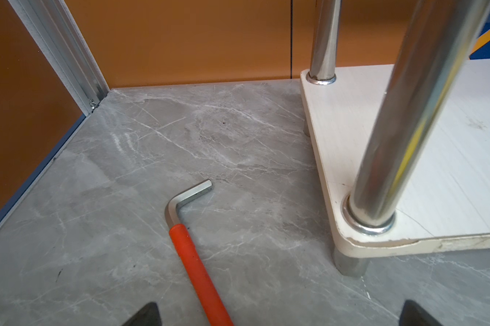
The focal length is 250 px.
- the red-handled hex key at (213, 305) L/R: Left
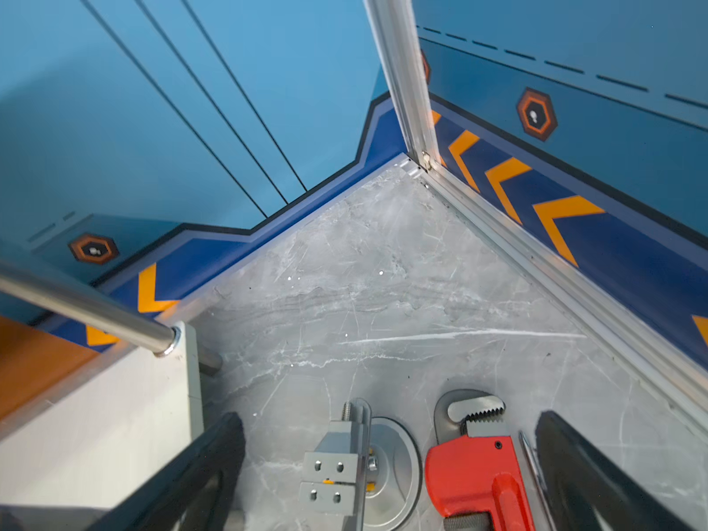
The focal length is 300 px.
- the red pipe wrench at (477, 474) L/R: Right
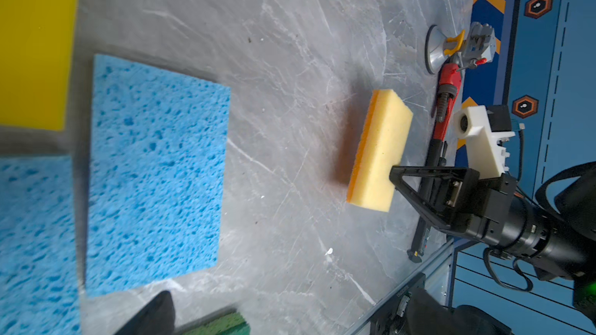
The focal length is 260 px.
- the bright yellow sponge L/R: Left
